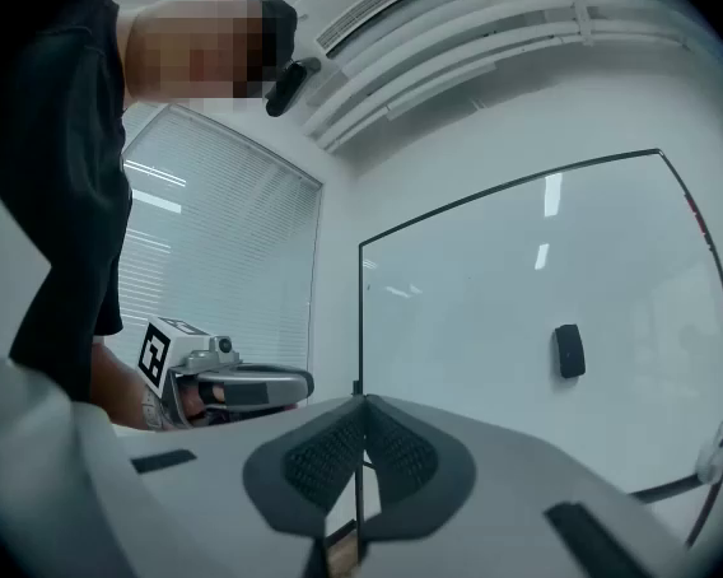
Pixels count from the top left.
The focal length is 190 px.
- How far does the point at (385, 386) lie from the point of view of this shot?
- It's roughly 25 inches from the lens.
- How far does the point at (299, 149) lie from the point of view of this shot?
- It's roughly 48 inches from the lens.
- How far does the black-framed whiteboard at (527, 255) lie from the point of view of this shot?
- It's roughly 16 inches from the lens.
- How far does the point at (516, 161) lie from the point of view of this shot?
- It's roughly 29 inches from the lens.
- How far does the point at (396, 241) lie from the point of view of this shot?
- It's roughly 29 inches from the lens.
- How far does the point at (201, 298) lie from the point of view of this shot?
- It's roughly 27 inches from the lens.
